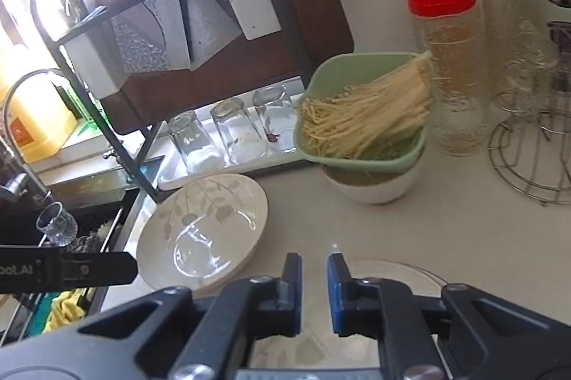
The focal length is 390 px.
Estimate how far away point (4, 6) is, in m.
0.603
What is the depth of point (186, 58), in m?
0.435
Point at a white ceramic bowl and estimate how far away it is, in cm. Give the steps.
Pixel: (363, 187)
Endpoints: (333, 186), (417, 180)
Span in pixels = sqrt((417 - 333)^2 + (186 - 180)^2) = 84 px
Actual span ≈ 8.8 cm
Depth = focal length * actual span / span in pixels = 390 * 8.8 / 84 = 40.9 cm
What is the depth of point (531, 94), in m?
0.382
